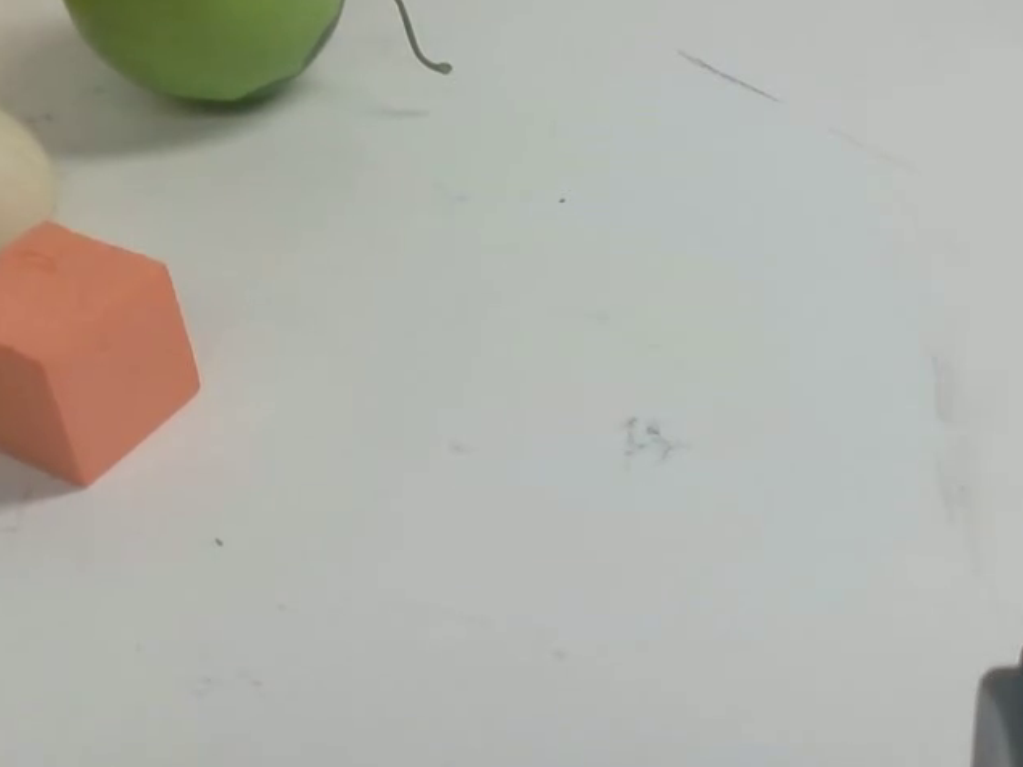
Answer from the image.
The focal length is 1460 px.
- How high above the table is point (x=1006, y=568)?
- Approx. 0.0 cm.
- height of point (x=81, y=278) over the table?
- Approx. 3.4 cm.
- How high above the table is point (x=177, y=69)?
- Approx. 2.1 cm.
